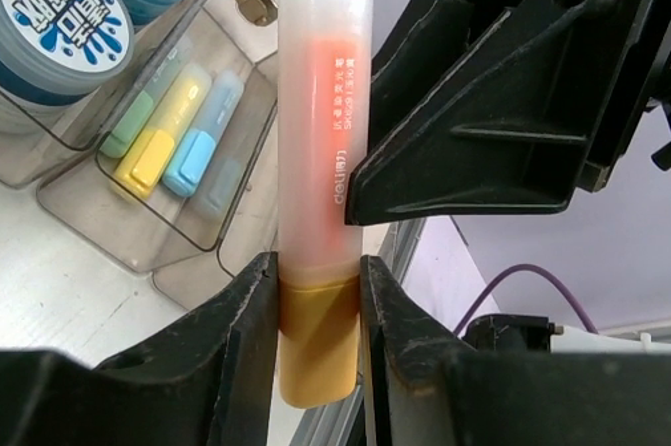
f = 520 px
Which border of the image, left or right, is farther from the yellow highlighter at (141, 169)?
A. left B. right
B
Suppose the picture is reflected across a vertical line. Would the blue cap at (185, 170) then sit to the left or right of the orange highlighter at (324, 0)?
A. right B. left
A
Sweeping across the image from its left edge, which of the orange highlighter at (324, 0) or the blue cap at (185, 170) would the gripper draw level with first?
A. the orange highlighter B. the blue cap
B
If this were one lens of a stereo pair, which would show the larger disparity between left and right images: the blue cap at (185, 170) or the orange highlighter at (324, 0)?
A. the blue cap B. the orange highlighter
B
